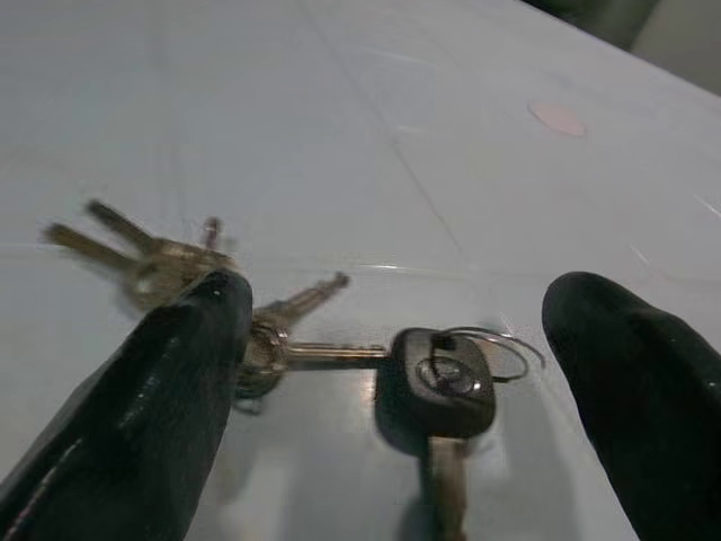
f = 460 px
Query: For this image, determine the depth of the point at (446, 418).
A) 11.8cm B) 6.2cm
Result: A
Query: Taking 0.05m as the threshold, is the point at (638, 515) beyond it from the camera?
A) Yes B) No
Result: A
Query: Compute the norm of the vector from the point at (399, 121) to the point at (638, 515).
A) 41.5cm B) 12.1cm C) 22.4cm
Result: C
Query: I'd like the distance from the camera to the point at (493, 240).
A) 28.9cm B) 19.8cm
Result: B
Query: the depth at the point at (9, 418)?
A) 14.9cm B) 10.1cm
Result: B
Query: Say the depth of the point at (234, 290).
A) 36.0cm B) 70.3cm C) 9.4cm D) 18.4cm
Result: C
